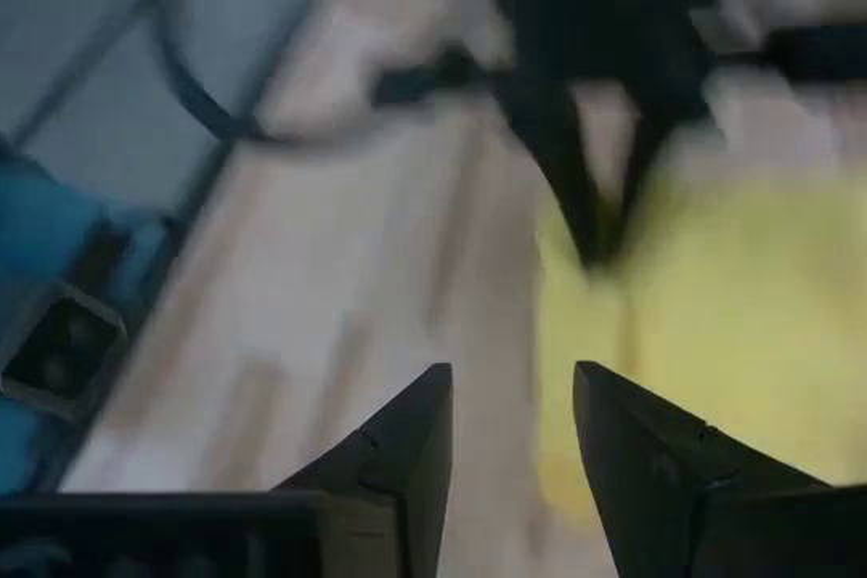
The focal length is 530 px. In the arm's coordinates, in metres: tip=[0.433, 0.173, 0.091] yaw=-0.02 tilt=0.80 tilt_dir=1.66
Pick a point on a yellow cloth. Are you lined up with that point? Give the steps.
Yellow cloth: pixel (776, 312)
Going straight down, the gripper lands at: (517, 454)
Error right in the picture ≈ 0.115 m
Error up in the picture ≈ 0.057 m
Picture right, in the arm's axes = (cos(yaw), sin(yaw)) = (cos(-0.02), sin(-0.02)) = (1.000, -0.020)
Picture up, in the arm's axes = (-sin(yaw), cos(yaw)) = (0.020, 1.000)
Move = error right × picture right + error up × picture up = 0.115 × (1.000, -0.020) + 0.057 × (0.020, 1.000) = (0.116, 0.055) m
Goal = tip + move = (0.433, 0.173) + (0.116, 0.055) = (0.549, 0.228) m
Distance to move = √(0.116² + 0.055²) = 0.128 m
Lined up (within 0.02 m)? 0.128 ≥ 0.02, so no
